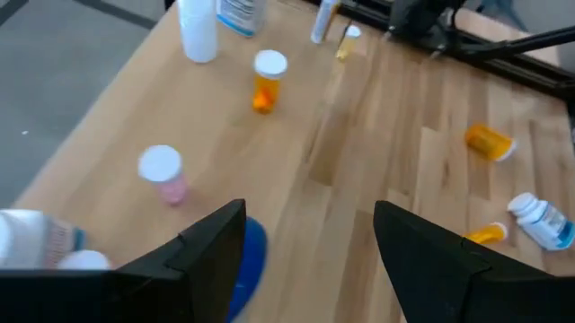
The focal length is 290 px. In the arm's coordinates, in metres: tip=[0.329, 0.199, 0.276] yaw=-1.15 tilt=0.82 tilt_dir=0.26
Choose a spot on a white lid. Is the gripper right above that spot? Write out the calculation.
White lid: at (160, 160)
Spot straight below the gripper: (273, 264)
Offset right in the picture ≈ -0.085 m
Offset up in the picture ≈ 0.055 m
Picture right, in the arm's axes = (cos(yaw), sin(yaw)) = (cos(-1.15), sin(-1.15)) = (0.408, -0.913)
Picture up, in the arm's axes = (-sin(yaw), cos(yaw)) = (0.913, 0.408)
Move = offset right · picture right + offset up · picture up = -0.085 · (0.408, -0.913) + 0.055 · (0.913, 0.408) = (0.016, 0.100) m
Target = tip + move = (0.329, 0.199) + (0.016, 0.100) = (0.345, 0.299) m
Distance to move = √(0.016² + 0.100²) = 0.101 m
Lined up (within 0.02 m)? 0.101 ≥ 0.02, so no
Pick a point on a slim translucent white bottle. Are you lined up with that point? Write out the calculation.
Slim translucent white bottle: at (196, 17)
Spot straight below the gripper: (273, 264)
Offset right in the picture ≈ -0.083 m
Offset up in the picture ≈ 0.202 m
Picture right, in the arm's axes = (cos(yaw), sin(yaw)) = (cos(-1.15), sin(-1.15)) = (0.408, -0.913)
Picture up, in the arm's axes = (-sin(yaw), cos(yaw)) = (0.913, 0.408)
Move = offset right · picture right + offset up · picture up = -0.083 · (0.408, -0.913) + 0.202 · (0.913, 0.408) = (0.151, 0.158) m
Target = tip + move = (0.329, 0.199) + (0.151, 0.158) = (0.480, 0.357) m
Distance to move = √(0.151² + 0.158²) = 0.219 m
Lined up (within 0.02 m)? 0.219 ≥ 0.02, so no
